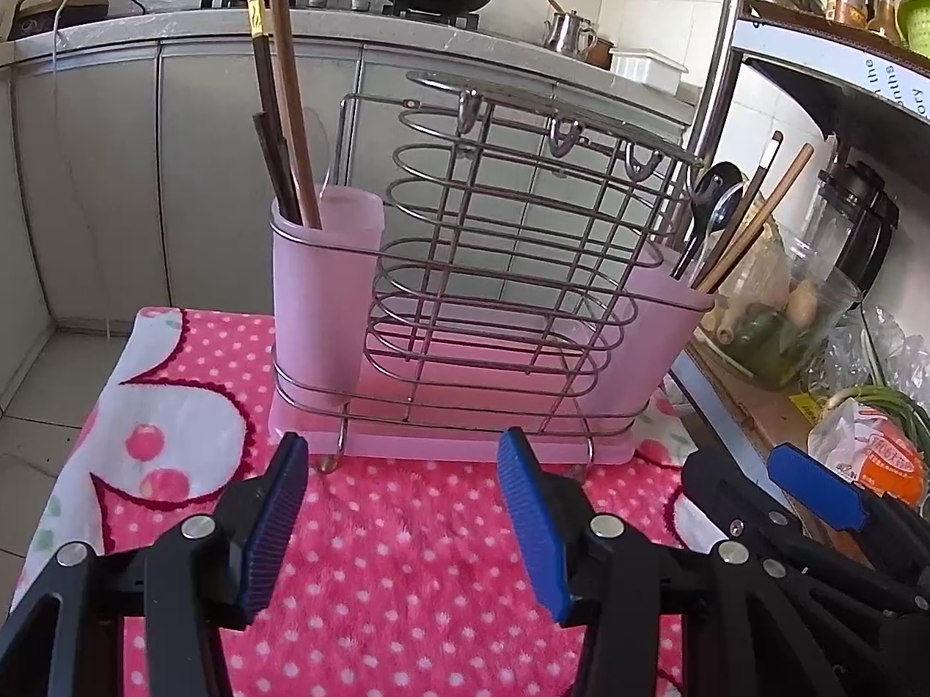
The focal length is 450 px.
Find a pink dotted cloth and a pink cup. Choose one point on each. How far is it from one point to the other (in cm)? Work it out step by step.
Pink dotted cloth: at (403, 632), depth ≈ 20.9 cm
Pink cup: at (321, 281), depth ≈ 22.5 cm
Offset across the image ≈ 19.8 cm
Depth offset = 22.5 − 20.9 = 1.6 cm
Straight-line distance = √(offset across the image² + depth offset²) = √(19.8² + 1.6²) = 19.9 cm
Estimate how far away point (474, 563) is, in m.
0.252
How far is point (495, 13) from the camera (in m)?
1.156
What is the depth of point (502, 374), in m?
0.343
